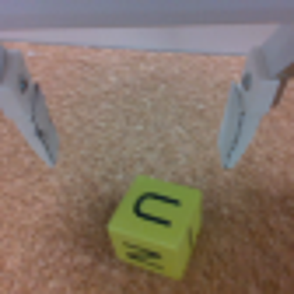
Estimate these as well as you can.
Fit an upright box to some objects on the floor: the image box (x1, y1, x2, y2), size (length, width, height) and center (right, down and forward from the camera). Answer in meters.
yellow-green letter cube: [108, 175, 203, 280], [0.036, 0.035, 0.035], [0.006, 0.041, 0.188] m

